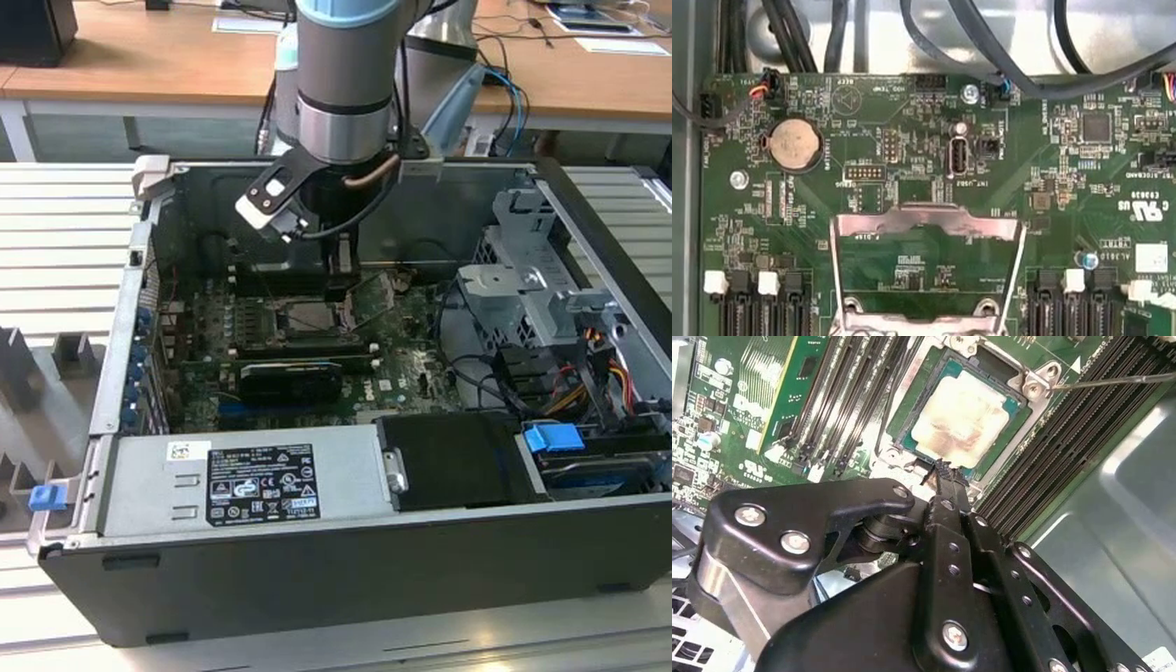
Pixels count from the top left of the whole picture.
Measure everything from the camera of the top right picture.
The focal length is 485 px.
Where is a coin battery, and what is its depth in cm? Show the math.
Pixel: (797, 144)
Edge pixels: (777, 123), (813, 164)
Size in pixels = √((813 - 777)² + (164 - 123)²) = 55 px
Actual size ≈ 2.2 cm
Depth = focal length · actual size / size in pixels = 485 · 2.2 / 55 = 19.4 cm
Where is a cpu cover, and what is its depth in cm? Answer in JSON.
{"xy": [923, 224], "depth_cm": 18.9}
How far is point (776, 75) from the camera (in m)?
0.185
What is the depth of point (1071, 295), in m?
0.182
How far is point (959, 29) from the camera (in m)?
0.212
